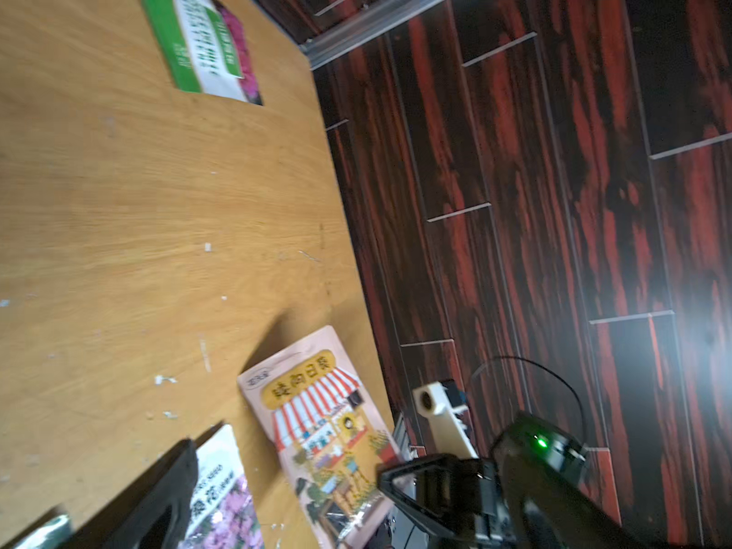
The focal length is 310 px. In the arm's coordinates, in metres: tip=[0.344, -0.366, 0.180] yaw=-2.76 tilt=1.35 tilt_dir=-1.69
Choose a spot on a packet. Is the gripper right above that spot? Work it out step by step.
Packet: at (315, 410)
Spot straight below the gripper: (46, 464)
Error right in the image ~ 0.178 m
Error up in the image ~ 0.049 m
Image right, in the arm's axes = (cos(yaw), sin(yaw)) = (cos(-2.76), sin(-2.76)) = (-0.928, -0.372)
Image up, in the arm's axes = (-sin(yaw), cos(yaw)) = (0.372, -0.928)
Move = error right * image right + error up * image up = 0.178 * (-0.928, -0.372) + 0.049 * (0.372, -0.928) = (-0.147, -0.112) m
Target = tip + move = (0.344, -0.366) + (-0.147, -0.112) = (0.197, -0.478) m
Distance to move = sqrt((-0.147)**2 + (-0.112)**2) = 0.185 m
Lined up (within 0.02 m)? 0.185 >= 0.02, so no
